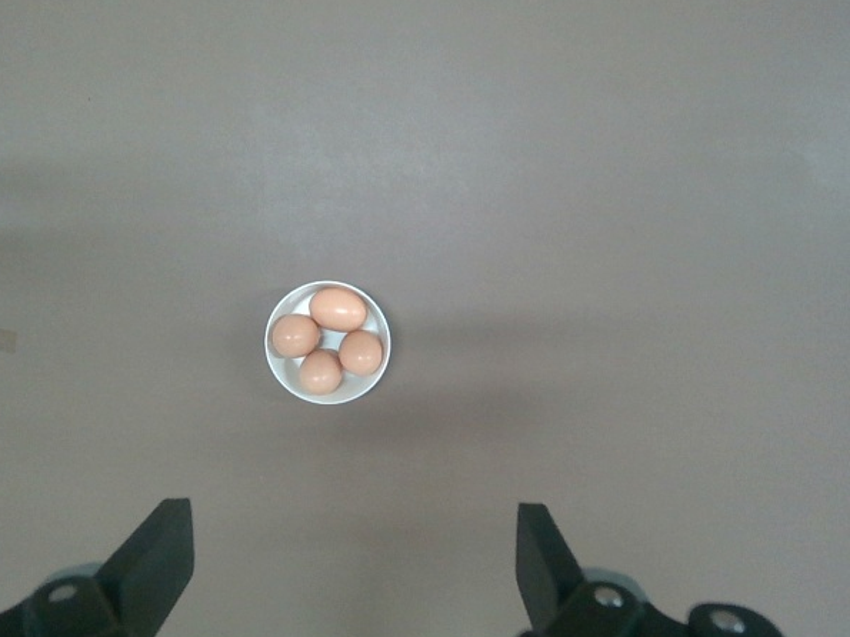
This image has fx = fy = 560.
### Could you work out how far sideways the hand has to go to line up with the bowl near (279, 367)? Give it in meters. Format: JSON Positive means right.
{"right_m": -0.100}

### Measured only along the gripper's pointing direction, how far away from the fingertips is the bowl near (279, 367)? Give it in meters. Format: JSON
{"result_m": 0.377}

